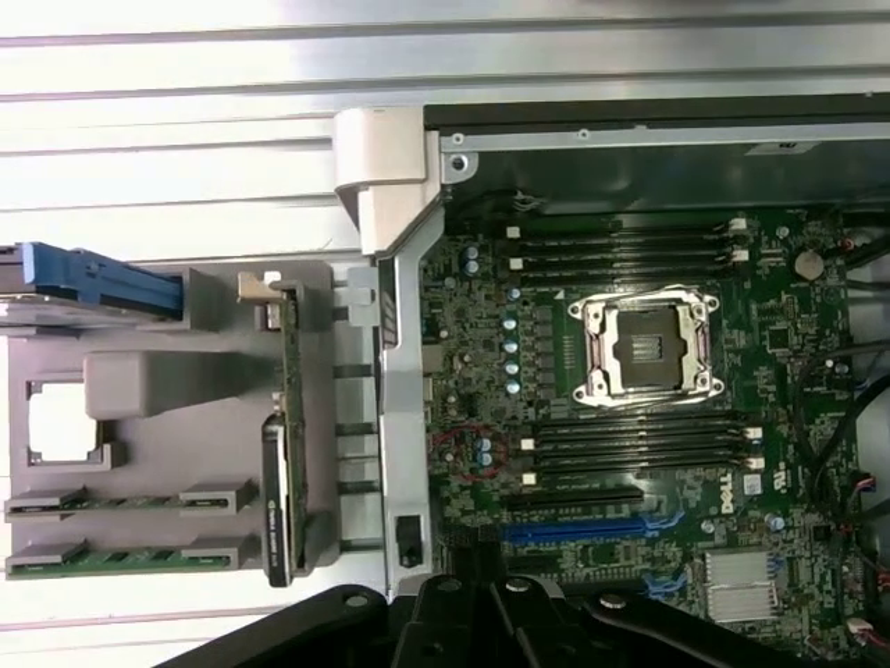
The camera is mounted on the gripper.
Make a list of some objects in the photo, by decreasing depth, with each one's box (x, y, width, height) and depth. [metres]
gray component holder tray: [8, 259, 333, 307], 0.365 m
green computer motherboard: [421, 209, 443, 448], 0.361 m

